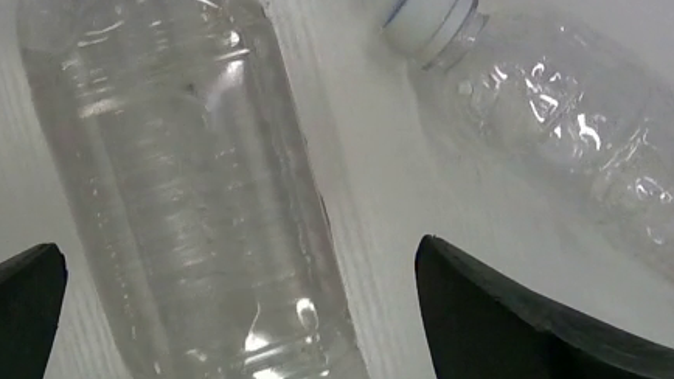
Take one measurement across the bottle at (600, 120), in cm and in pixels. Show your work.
Physical span ~ 6.2 cm
Edge pixels: (553, 194), (639, 61)
Apparent span = sqrt((639 - 553)**2 + (194 - 61)**2) = 158 px
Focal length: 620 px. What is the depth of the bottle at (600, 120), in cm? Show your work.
Distance = focal length * physical span / apparent span = 620 * 6.2 / 158 = 24.3 cm
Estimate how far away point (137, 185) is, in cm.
19.9
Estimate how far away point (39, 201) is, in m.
0.265
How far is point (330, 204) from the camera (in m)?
0.274
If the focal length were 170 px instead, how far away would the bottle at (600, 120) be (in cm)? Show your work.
Distance = focal length * physical span / apparent span = 170 * 6.2 / 158 = 6.7 cm
